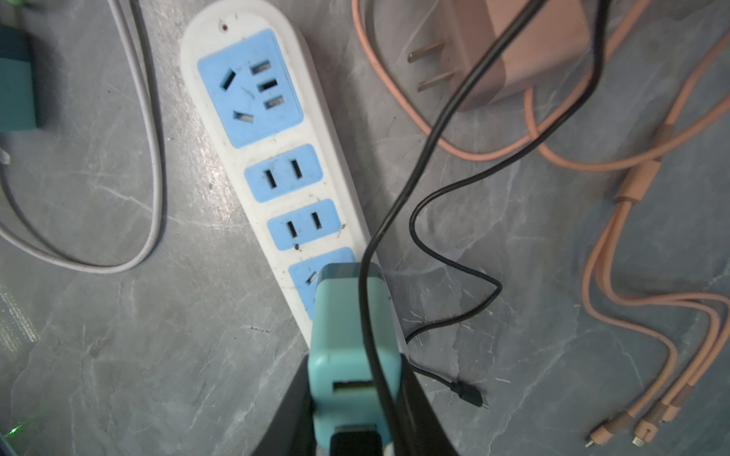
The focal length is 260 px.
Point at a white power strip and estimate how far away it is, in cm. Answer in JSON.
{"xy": [249, 75], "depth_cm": 10.3}
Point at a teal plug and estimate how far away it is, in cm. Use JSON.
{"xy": [348, 409], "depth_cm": 7.0}
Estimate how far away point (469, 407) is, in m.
0.197
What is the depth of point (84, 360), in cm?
18.7
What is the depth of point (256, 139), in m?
0.111
